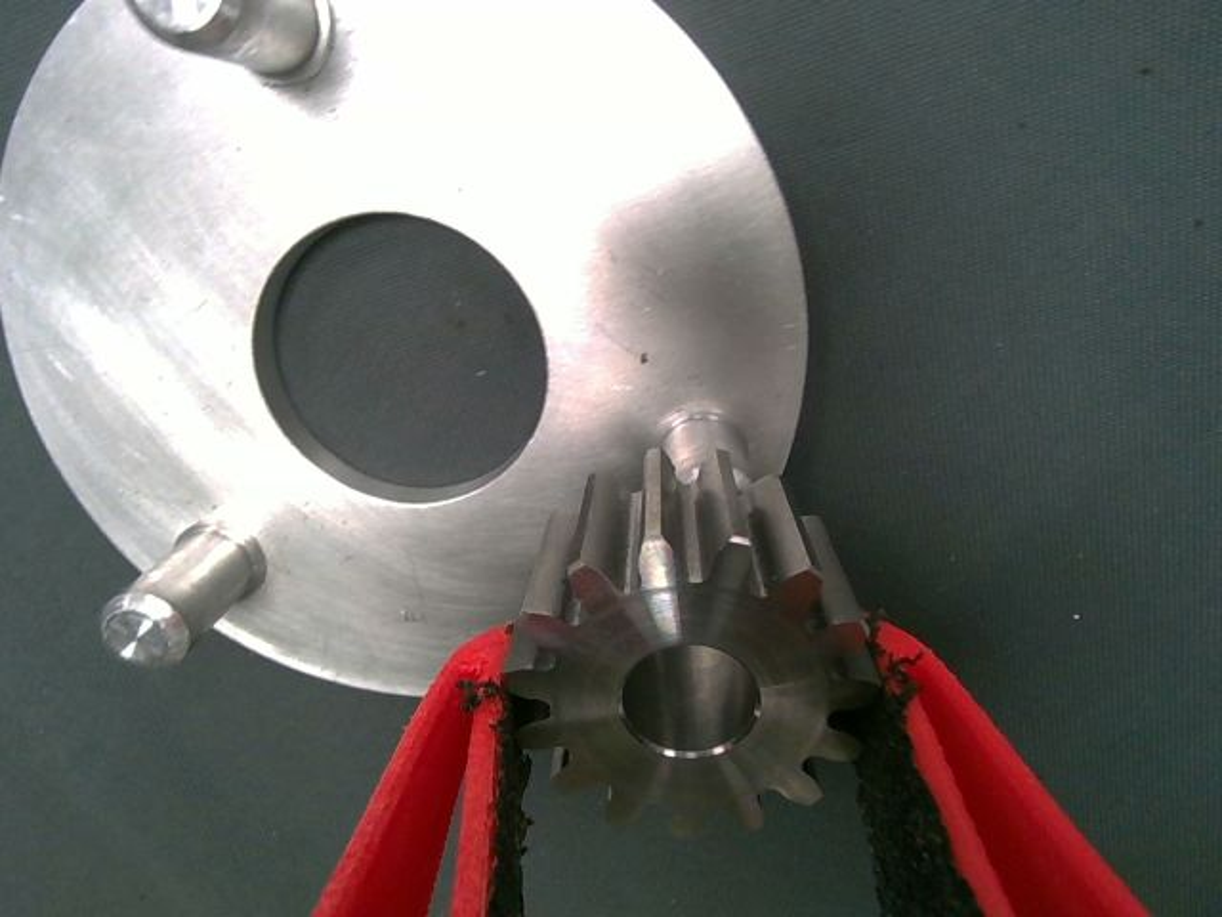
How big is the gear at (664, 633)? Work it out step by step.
Real span ≈ 3.9 cm
Endpoints: (529, 591), (868, 697)
Apparent span = √((868 − 529)² + (697 − 591)²) = 355 px
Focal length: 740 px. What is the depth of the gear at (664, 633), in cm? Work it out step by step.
Depth = focal length × real span ÷ apparent span = 740 × 3.9 ÷ 355 = 8.1 cm
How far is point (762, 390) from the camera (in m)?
0.126
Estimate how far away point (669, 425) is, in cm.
12.8
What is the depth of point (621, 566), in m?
0.083
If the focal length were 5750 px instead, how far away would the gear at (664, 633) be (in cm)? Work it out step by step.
Depth = focal length × real span ÷ apparent span = 5750 × 3.9 ÷ 355 = 63.2 cm
